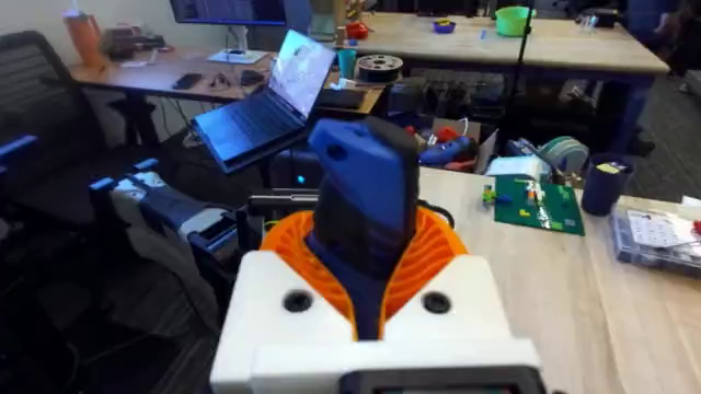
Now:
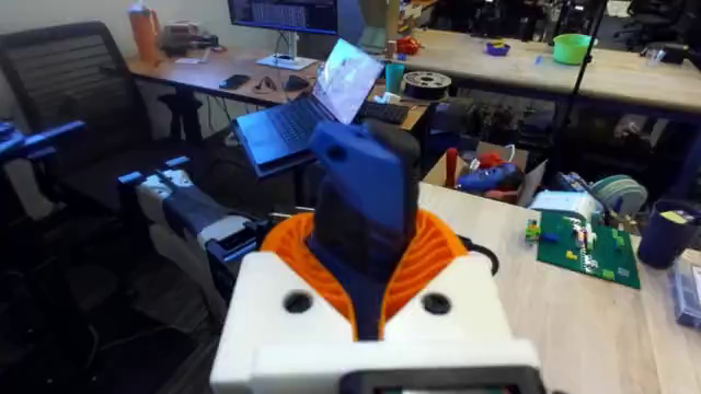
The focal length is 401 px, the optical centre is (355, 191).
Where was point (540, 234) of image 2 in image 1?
[496, 197]
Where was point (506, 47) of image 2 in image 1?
[452, 24]
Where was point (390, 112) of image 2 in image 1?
[347, 97]
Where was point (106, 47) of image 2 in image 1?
[45, 57]
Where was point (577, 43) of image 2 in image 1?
[517, 15]
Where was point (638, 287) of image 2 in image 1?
[582, 234]
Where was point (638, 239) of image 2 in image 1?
[580, 192]
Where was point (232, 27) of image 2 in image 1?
[177, 26]
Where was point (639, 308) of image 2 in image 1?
[584, 251]
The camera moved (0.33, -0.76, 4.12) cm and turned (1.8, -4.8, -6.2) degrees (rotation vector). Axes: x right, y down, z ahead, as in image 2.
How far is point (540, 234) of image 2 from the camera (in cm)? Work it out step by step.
In image 1: (496, 197)
Lens distortion: small
Without the rotation = (496, 197) rotated by (-1.8, 4.8, 6.2) degrees = (533, 228)
Disparity in x = 533 − 540 = -7 px, too small to triangulate
Estimated depth ≈ 74.0 cm
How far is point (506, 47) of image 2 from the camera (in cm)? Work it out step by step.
In image 1: (452, 24)
Lens distortion: small
Without the rotation = (452, 24) rotated by (-1.8, 4.8, 6.2) degrees = (504, 48)
Disparity in x = 504 − 506 = -2 px, too small to triangulate
Estimated depth ≈ 234.5 cm
